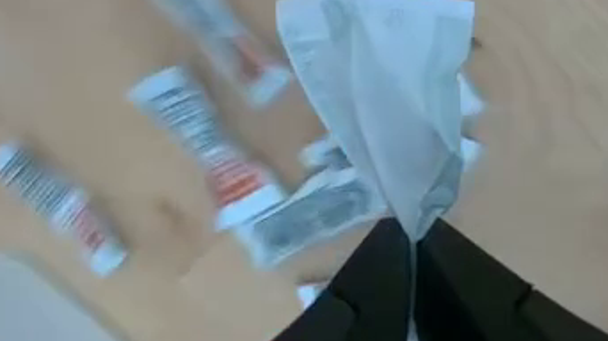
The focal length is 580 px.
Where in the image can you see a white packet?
(383, 84)

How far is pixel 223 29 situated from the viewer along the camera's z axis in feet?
0.633

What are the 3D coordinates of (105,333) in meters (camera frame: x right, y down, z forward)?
(-0.086, 0.071, 0.262)

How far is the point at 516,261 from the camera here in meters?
0.199

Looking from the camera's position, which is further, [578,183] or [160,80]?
[160,80]

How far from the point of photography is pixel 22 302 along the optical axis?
26.7cm

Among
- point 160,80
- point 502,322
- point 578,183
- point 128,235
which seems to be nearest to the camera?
point 502,322

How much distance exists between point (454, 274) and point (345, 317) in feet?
0.062

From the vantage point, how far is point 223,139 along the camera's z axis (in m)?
0.209

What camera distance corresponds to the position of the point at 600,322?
0.200m

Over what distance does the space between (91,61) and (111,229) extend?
0.226 feet

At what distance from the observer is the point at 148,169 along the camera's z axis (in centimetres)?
22.3

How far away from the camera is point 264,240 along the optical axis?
0.728ft

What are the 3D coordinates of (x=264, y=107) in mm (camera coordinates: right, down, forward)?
(-14, -22, 200)

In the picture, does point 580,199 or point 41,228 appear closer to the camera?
point 580,199

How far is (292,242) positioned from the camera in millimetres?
219

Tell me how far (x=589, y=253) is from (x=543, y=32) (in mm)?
78
